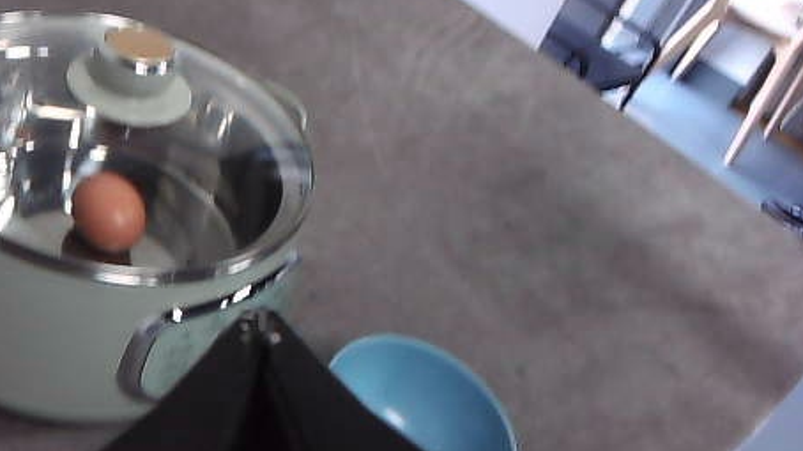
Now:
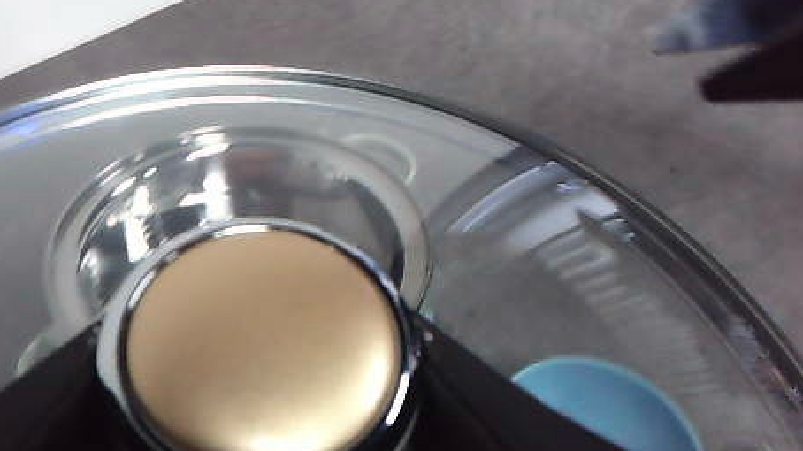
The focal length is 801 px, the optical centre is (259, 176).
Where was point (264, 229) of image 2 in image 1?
moved
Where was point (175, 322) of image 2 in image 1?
moved
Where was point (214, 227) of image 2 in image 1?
moved
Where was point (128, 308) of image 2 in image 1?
moved
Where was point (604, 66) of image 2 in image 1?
[463, 128]
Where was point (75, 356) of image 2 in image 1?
on the gripper
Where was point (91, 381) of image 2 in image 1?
on the gripper
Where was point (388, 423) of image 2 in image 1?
moved
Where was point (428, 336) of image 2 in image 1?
on the gripper
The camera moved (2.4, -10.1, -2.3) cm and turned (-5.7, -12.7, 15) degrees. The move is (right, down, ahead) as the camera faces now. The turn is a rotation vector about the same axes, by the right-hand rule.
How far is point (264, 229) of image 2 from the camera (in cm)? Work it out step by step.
Match in image 1: it moved, so can't triangulate
Estimated depth: about 11.1 cm
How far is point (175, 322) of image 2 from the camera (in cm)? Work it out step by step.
Match in image 1: it moved, so can't triangulate
Estimated depth: about 9.9 cm
